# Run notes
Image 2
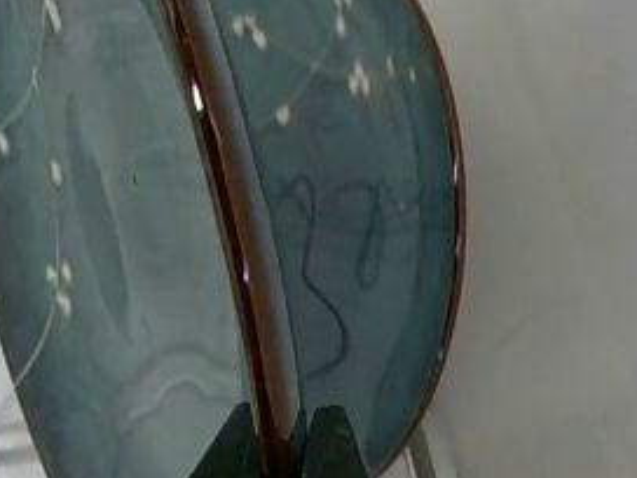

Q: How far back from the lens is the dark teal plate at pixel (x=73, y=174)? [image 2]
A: About 0.185 meters.
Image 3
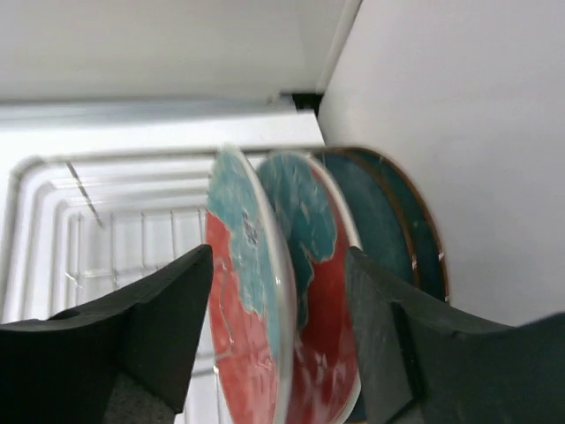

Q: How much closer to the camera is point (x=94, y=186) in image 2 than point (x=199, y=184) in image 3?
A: 0.243 meters.
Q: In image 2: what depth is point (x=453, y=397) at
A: About 0.444 meters.
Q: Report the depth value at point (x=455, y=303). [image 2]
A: About 0.264 meters.
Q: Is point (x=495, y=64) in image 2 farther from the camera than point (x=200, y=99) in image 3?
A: No.
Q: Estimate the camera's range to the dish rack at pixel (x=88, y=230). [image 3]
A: About 0.375 meters.
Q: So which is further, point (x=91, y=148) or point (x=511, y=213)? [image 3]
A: Point (x=91, y=148).
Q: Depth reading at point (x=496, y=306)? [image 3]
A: About 0.277 meters.
